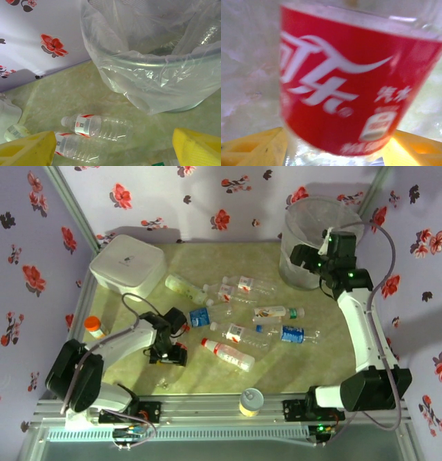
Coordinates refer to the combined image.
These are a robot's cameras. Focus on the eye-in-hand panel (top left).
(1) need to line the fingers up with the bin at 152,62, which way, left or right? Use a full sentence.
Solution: The lateral correction needed for the bin at 152,62 is to the right.
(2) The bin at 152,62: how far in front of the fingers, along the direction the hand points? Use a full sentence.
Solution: The forward distance from the fingertips along the gripper's axis to the bin at 152,62 is 5.7 centimetres.
